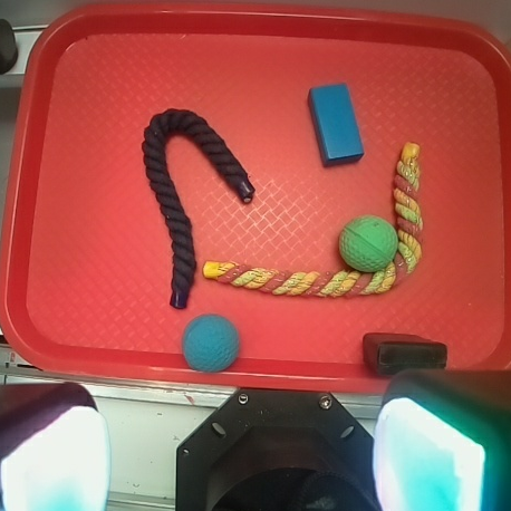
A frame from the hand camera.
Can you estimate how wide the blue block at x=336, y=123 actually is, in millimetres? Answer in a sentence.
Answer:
The width of the blue block at x=336, y=123 is 32 millimetres.
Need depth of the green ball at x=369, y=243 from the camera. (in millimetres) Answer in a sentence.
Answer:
The camera is separated from the green ball at x=369, y=243 by 252 millimetres.
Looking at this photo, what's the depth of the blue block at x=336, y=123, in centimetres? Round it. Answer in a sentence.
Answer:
In camera coordinates, the blue block at x=336, y=123 has a depth of 28 centimetres.
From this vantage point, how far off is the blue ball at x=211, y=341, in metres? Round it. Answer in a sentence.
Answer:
Seen from the camera, the blue ball at x=211, y=341 lies at a depth of 0.25 metres.
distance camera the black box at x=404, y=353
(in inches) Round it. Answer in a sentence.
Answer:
The camera sees the black box at x=404, y=353 at a depth of 9 inches.
